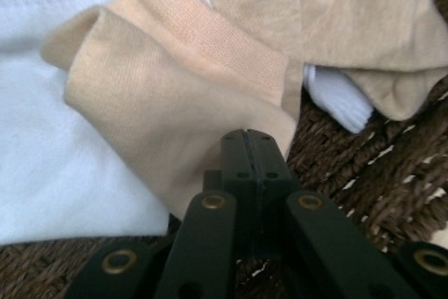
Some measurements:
Which edge of the image, right or left, should be trimmed inward to remove the beige sock seen at <175, 80> while keeping the white sock seen at <336, 94>?
(1) left
(2) right
-> (1)
Which of the white sock seen at <336, 94> or the beige sock seen at <175, 80> would a ball rolled straight from the camera at constant speed take longer to hit, if aimed at each in turn?
(1) the beige sock
(2) the white sock
-> (2)
Would pushing the white sock seen at <336, 94> to the left, as seen from the camera, move it toward the beige sock seen at <175, 80>?
(1) no
(2) yes
-> (2)
